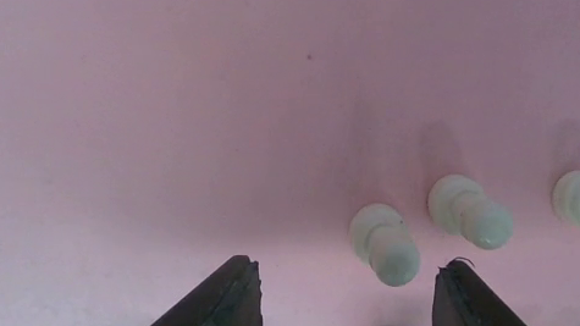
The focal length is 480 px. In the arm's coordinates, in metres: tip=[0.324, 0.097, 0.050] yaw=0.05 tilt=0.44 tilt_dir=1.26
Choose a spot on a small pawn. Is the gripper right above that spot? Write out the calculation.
Small pawn: pixel (462, 209)
Spot straight below the gripper: (331, 234)
Offset right in the image ~ 0.032 m
Offset up in the image ~ 0.009 m
Image right, in the arm's axes = (cos(yaw), sin(yaw)) = (cos(0.05), sin(0.05)) = (0.999, 0.050)
Image up, in the arm's axes = (-sin(yaw), cos(yaw)) = (-0.050, 0.999)
Move = offset right * image right + offset up * image up = 0.032 * (0.999, 0.050) + 0.009 * (-0.050, 0.999) = (0.032, 0.011) m
New position = tip + move = (0.324, 0.097) + (0.032, 0.011) = (0.356, 0.108) m
Distance to move = sqrt(0.032**2 + 0.011**2) = 0.034 m
Lined up (within 0.02 m)? 0.034 >= 0.02, so no
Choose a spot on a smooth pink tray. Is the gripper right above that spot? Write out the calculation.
Smooth pink tray: pixel (237, 36)
Spot straight below the gripper: (331, 234)
Offset right in the image ~ -0.024 m
Offset up in the image ~ 0.054 m
Image right, in the arm's axes = (cos(yaw), sin(yaw)) = (cos(0.05), sin(0.05)) = (0.999, 0.050)
Image up, in the arm's axes = (-sin(yaw), cos(yaw)) = (-0.050, 0.999)
Move = offset right * image right + offset up * image up = -0.024 * (0.999, 0.050) + 0.054 * (-0.050, 0.999) = (-0.027, 0.053) m
New position = tip + move = (0.324, 0.097) + (-0.027, 0.053) = (0.297, 0.150) m
Distance to move = sqrt((-0.027)**2 + 0.053**2) = 0.059 m
Lined up (within 0.02 m)? 0.059 >= 0.02, so no
